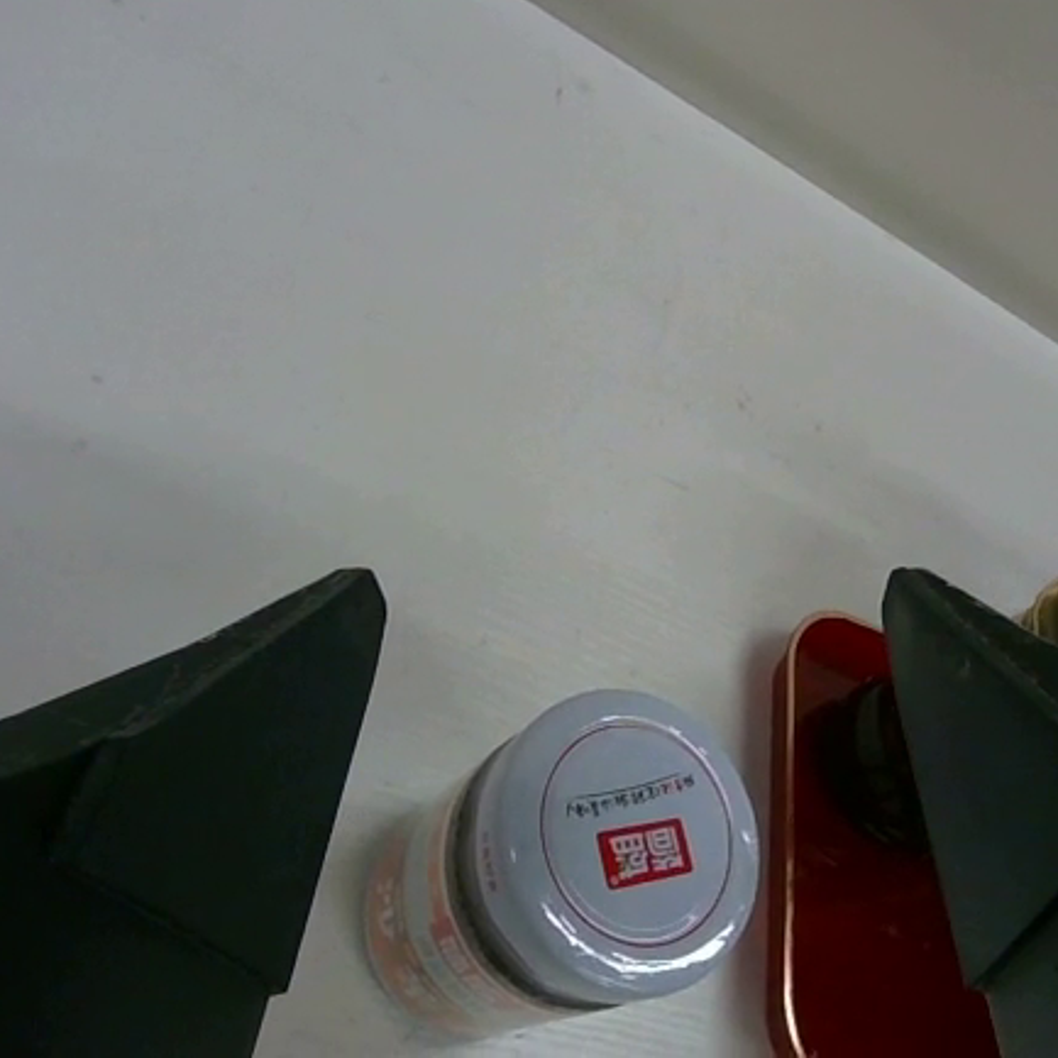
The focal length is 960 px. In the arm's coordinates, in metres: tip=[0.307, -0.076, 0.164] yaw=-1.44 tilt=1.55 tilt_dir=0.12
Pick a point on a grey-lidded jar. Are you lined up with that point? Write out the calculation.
Grey-lidded jar: at (599, 858)
Spot straight below the gripper: (339, 849)
Gap right in the image ≈ 0.028 m
Gap up in the image ≈ -0.021 m
Image right, in the arm's axes = (cos(yaw), sin(yaw)) = (cos(-1.44), sin(-1.44)) = (0.130, -0.991)
Image up, in the arm's axes = (-sin(yaw), cos(yaw)) = (0.991, 0.130)
Move = gap right × image right + gap up × image up = 0.028 × (0.130, -0.991) + (-0.021) × (0.991, 0.130) = (-0.017, -0.030) m
Target = tip + move = (0.307, -0.076) + (-0.017, -0.030) = (0.290, -0.106) m
Distance to move = √((-0.017)² + (-0.030)²) = 0.034 m
Lined up (within 0.02 m)? 0.034 ≥ 0.02, so no
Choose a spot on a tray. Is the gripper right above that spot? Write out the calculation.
Tray: at (836, 924)
Spot straight below the gripper: (339, 849)
Gap right in the image ≈ 0.166 m
Gap up in the image ≈ 0.001 m
Image right, in the arm's axes = (cos(yaw), sin(yaw)) = (cos(-1.44), sin(-1.44)) = (0.130, -0.991)
Image up, in the arm's axes = (-sin(yaw), cos(yaw)) = (0.991, 0.130)
Move = gap right × image right + gap up × image up = 0.166 × (0.130, -0.991) + 0.001 × (0.991, 0.130) = (0.023, -0.164) m
Target = tip + move = (0.307, -0.076) + (0.023, -0.164) = (0.330, -0.240) m
Distance to move = √(0.023² + (-0.164)²) = 0.166 m
Lined up (within 0.02 m)? 0.166 ≥ 0.02, so no
